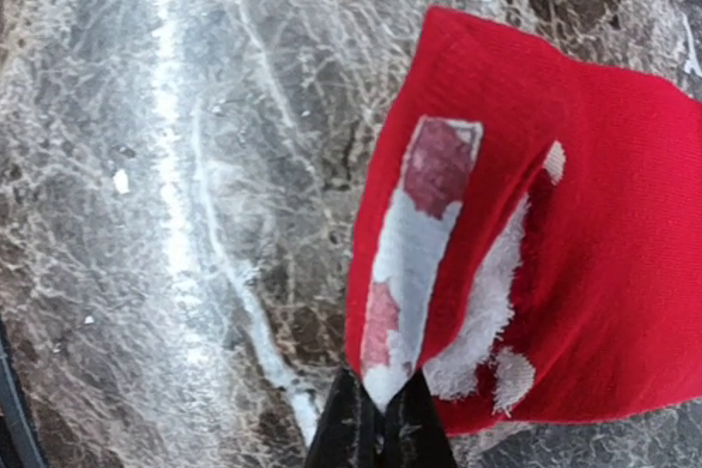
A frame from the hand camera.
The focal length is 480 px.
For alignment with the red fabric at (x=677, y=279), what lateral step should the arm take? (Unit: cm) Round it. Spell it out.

right seven centimetres

